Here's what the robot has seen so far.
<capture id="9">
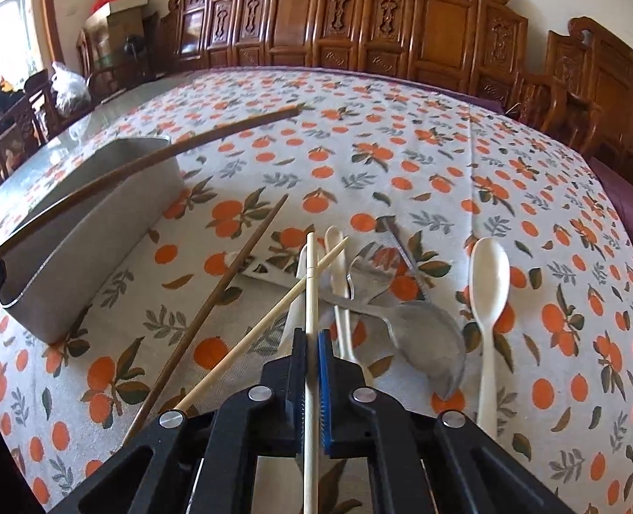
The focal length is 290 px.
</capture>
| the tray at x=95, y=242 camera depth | 167 millimetres |
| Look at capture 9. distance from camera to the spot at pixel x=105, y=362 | 141 millimetres |
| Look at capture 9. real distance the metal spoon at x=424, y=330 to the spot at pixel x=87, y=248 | 234 millimetres |
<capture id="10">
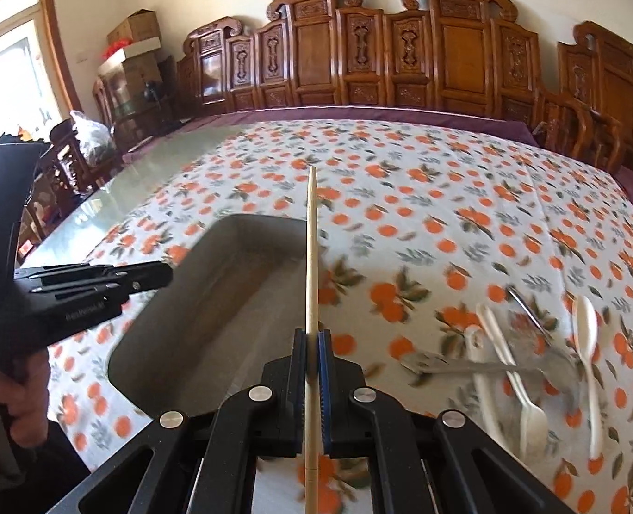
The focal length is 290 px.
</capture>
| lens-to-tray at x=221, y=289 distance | 291 millimetres |
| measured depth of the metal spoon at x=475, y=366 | 190 millimetres |
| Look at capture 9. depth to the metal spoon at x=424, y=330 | 146 millimetres |
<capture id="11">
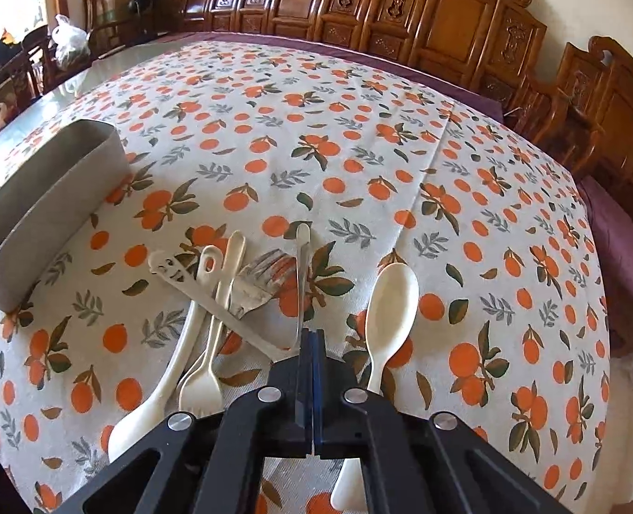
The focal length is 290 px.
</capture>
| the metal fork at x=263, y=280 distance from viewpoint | 179 millimetres |
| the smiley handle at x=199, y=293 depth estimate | 174 millimetres |
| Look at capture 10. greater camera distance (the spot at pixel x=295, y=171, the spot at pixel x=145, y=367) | the spot at pixel x=295, y=171 |
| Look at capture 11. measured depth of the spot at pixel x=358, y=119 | 340 millimetres |
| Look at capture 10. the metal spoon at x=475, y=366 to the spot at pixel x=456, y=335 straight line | 33 millimetres |
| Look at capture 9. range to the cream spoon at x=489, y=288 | 168 millimetres |
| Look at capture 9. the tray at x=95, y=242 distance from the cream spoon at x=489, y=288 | 286 millimetres |
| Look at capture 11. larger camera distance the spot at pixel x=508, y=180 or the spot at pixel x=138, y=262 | the spot at pixel x=508, y=180 |
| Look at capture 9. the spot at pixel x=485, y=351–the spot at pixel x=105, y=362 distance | 242 millimetres |
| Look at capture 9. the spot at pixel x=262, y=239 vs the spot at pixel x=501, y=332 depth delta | 56 millimetres |
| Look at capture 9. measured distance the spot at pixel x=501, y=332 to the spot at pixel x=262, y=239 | 184 millimetres |
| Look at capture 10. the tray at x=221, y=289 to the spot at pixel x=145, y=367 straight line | 115 millimetres |
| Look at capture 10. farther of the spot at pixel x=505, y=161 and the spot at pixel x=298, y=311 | the spot at pixel x=505, y=161 |
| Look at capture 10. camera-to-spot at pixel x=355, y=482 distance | 144 millimetres |
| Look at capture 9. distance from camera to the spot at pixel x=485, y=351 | 144 millimetres |
